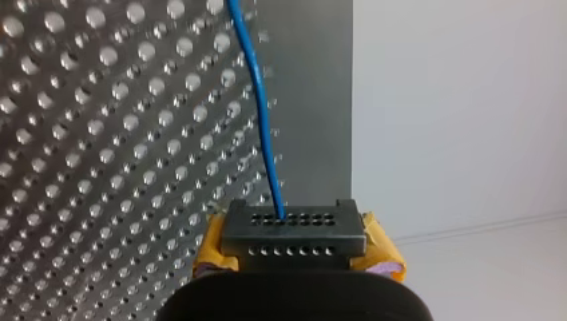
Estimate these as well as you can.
* **the spot at pixel (x=43, y=220) range from camera (m):** 0.26
* **the spot at pixel (x=139, y=228) depth (m):** 0.28
* **camera range gap the spot at pixel (x=11, y=308) over the spot at pixel (x=228, y=55) (m):** 0.08
* **depth to the spot at pixel (x=175, y=14) (m):** 0.21
